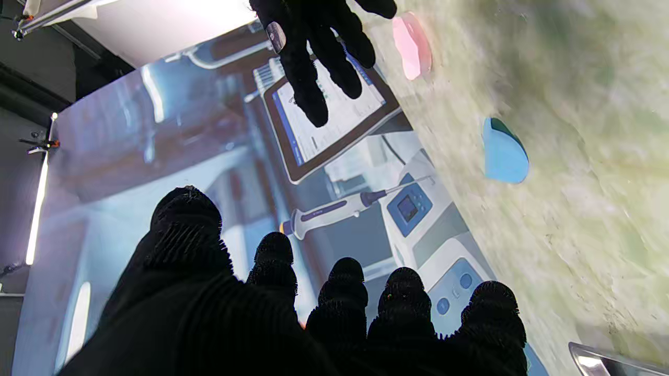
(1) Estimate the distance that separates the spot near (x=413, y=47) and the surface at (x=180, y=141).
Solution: 867 mm
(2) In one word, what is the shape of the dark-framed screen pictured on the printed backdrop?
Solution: Rectangular
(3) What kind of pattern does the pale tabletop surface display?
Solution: The surface displays a mottled, marble-like pattern.
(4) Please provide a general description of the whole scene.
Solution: Black, ribbed robotic fingers extend into the view from the bottom edge, and another black hand reaches in from the top. Beyond them are a pale work surface holding a small pink item and a small blue item, and a printed backdrop depicting laboratory equipment. A shiny metallic object is partly visible in the lower right corner.
